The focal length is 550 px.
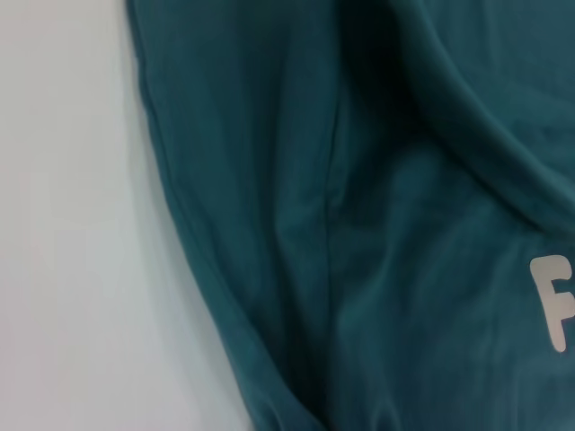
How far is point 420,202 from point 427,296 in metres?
0.043

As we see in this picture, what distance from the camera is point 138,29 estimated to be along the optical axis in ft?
0.684

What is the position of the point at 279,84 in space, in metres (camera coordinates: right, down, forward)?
(-0.001, -0.056, 0.228)

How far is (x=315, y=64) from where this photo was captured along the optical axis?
0.234 metres

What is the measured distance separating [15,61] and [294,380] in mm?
147

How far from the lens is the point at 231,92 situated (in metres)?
0.222

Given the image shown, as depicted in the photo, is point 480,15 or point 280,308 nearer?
point 280,308

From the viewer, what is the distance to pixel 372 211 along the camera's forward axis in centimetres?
23.7

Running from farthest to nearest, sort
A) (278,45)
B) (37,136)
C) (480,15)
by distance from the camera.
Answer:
(480,15), (278,45), (37,136)

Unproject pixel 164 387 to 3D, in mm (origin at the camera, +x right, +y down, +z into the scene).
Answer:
(-39, 56, 183)

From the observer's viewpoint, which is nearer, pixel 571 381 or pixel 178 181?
pixel 178 181

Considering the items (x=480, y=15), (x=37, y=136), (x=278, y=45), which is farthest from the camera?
(x=480, y=15)

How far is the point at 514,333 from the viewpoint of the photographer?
258mm

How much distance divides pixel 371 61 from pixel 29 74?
146 millimetres

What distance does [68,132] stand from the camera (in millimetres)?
187

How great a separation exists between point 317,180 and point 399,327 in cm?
7.1

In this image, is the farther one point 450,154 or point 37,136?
point 450,154

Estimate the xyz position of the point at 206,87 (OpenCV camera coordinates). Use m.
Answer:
(-0.030, -0.052, 0.218)

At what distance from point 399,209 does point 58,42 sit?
0.150 m

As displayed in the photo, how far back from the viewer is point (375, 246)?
23.2cm

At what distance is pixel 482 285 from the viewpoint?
25.7 centimetres

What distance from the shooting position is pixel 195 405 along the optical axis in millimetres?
187

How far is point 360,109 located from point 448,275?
8.5 cm
